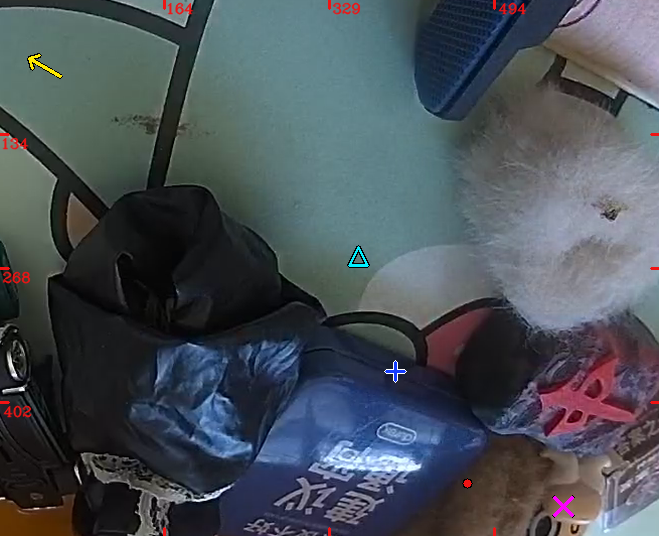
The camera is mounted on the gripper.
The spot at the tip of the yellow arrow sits 9.2cm from the camera.
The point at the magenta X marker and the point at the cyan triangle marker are 9.4cm apart.
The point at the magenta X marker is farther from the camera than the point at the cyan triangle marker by 2.7cm.
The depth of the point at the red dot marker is 14.5cm.
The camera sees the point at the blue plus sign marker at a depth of 13.6cm.
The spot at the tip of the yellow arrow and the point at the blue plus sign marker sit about 9.7cm from each other.
